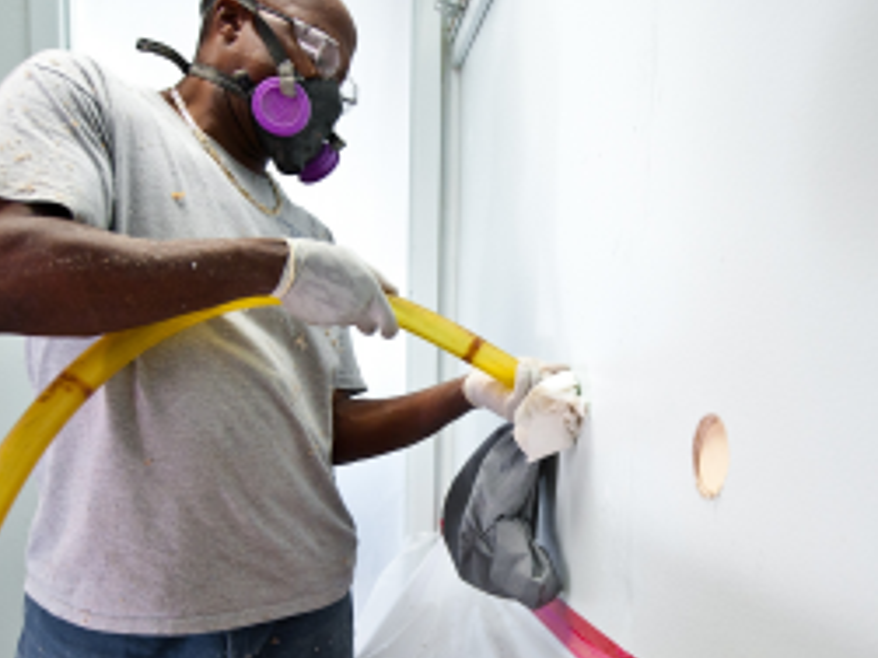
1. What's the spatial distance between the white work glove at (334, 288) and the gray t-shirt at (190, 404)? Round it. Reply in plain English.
roughly 0.21 m
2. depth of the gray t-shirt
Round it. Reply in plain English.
I'd estimate 0.87 m.
